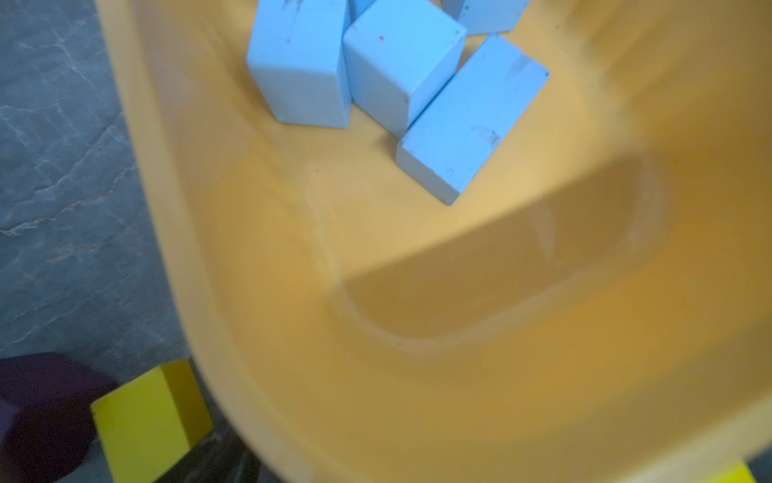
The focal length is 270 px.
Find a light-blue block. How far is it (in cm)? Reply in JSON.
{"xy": [465, 123], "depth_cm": 10.0}
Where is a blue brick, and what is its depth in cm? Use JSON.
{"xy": [403, 42], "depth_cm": 8.8}
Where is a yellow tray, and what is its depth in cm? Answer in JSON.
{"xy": [470, 302], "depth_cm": 10.3}
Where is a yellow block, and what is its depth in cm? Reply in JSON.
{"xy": [151, 418], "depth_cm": 8.6}
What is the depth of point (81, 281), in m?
0.106
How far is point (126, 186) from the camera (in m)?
0.113
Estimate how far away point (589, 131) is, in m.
0.118
